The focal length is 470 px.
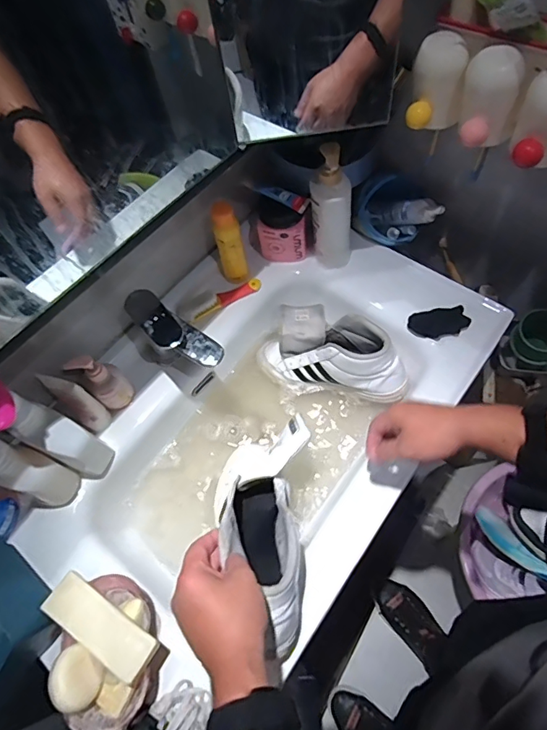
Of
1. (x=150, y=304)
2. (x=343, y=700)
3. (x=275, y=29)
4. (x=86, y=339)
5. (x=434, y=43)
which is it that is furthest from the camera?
(x=343, y=700)

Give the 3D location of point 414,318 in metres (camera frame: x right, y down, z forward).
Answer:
(0.241, -0.083, 0.798)

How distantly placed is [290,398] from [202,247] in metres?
0.318

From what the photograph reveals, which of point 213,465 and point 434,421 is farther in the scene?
point 213,465

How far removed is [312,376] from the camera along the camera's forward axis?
838mm

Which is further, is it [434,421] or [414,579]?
[414,579]

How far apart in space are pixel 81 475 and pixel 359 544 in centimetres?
42.2

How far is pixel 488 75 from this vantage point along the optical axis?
527mm

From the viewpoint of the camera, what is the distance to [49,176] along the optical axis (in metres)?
0.805

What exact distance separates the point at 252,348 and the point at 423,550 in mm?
887

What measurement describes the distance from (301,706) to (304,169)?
0.717 m

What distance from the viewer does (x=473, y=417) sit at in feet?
1.687

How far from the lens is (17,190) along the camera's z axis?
38.00 inches

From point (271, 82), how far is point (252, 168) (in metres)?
0.513

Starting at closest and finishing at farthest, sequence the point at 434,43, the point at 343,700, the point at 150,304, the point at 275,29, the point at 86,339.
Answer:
the point at 434,43 < the point at 150,304 < the point at 86,339 < the point at 275,29 < the point at 343,700

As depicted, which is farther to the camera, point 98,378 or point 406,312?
point 406,312

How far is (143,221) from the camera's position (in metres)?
0.529

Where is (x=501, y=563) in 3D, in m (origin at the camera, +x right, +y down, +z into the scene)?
(0.508, 0.432, 1.089)

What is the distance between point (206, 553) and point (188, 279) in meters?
0.500

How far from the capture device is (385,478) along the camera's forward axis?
2.300 feet

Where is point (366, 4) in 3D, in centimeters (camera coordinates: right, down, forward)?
(19.2, -74.7, 90.0)

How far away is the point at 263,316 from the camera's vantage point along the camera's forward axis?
2.886 ft

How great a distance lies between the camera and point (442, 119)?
0.600 m
